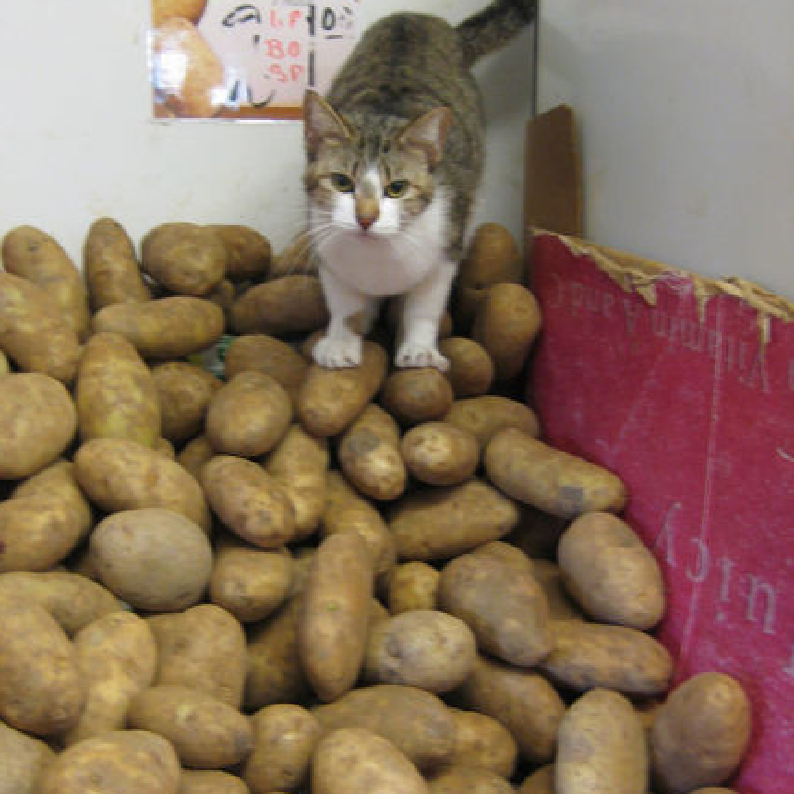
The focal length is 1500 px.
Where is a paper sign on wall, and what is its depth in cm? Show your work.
Location: (246, 32)
Endpoints: (150, 56), (357, 6)
Span in pixels = sqrt((357 - 150)**2 + (56 - 6)**2) = 213 px
Real span ~ 20.4 cm
Distance = focal length * real span / span in pixels = 1500 * 20.4 / 213 = 143.7 cm
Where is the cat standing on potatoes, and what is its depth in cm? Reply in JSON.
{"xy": [403, 163], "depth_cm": 125.8}
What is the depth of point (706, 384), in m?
1.112
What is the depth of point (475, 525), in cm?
120.8
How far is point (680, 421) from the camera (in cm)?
114.5
